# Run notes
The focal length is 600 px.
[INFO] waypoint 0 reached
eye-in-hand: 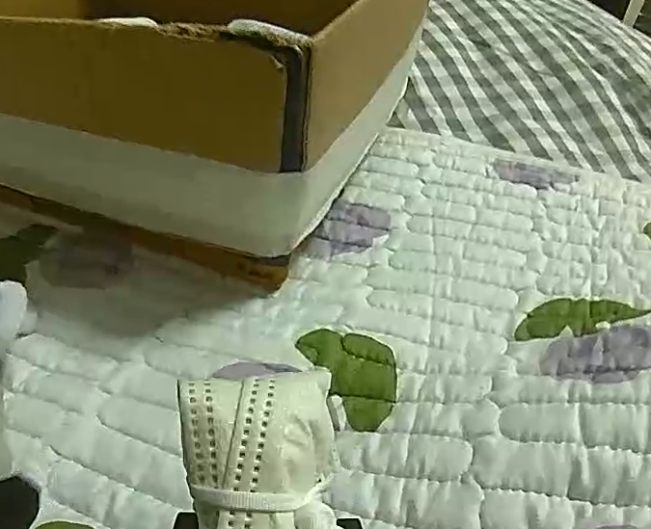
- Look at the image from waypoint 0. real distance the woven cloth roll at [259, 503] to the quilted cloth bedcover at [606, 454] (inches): 3.9
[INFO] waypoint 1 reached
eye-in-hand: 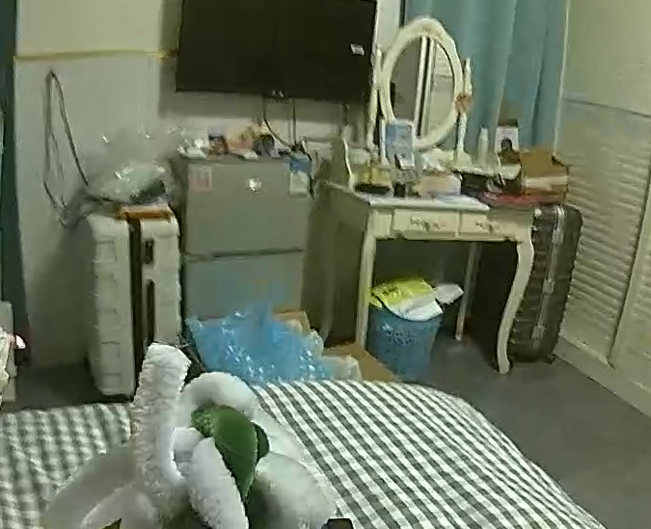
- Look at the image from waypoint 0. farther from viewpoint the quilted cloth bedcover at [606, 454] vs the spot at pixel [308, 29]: spot at pixel [308, 29]
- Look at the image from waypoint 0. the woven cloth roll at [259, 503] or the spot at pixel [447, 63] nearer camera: woven cloth roll at [259, 503]
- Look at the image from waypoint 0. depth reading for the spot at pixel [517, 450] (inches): 6.1
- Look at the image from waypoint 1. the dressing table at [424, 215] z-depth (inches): 79.0
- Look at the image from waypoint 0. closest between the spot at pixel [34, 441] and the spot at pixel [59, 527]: spot at pixel [59, 527]
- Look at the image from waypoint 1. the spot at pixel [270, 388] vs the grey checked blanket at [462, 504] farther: spot at pixel [270, 388]
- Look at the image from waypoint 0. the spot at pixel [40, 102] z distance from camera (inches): 7.7
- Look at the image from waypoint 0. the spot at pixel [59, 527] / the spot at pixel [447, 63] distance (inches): 13.8
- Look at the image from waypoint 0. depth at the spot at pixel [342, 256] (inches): 9.7
